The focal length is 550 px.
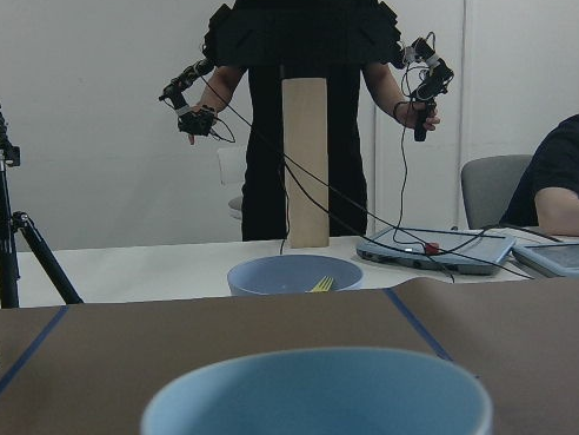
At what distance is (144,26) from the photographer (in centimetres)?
233.6

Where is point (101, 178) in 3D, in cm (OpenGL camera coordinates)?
(-84.3, 17.5, -243.7)

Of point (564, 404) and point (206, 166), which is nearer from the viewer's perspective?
point (564, 404)

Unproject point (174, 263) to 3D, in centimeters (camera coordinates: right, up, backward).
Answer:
(-23.3, -9.3, -110.8)

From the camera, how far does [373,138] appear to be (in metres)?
2.573

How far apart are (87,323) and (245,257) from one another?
0.586 meters

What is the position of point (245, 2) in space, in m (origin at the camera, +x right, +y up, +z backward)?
(-0.129, 0.626, -1.590)

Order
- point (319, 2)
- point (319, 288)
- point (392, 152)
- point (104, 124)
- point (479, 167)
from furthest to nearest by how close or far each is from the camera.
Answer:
point (392, 152) > point (104, 124) > point (479, 167) > point (319, 2) > point (319, 288)

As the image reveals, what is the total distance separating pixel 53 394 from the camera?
1.377 ft

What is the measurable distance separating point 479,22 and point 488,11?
0.066m

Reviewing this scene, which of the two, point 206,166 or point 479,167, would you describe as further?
point 206,166

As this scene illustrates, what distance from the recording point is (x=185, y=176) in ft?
8.159

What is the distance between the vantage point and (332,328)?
516mm

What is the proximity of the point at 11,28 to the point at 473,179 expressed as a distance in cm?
195.0

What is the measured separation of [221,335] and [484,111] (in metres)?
2.394

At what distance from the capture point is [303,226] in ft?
4.191

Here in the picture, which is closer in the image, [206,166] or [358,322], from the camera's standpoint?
[358,322]

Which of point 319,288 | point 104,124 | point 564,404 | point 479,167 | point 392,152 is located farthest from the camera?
point 392,152

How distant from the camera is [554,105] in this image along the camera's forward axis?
2646 mm

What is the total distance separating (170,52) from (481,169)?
1.396 m

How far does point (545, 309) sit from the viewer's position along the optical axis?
1.761ft

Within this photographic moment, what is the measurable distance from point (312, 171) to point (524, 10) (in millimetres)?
1846

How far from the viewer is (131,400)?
407 millimetres
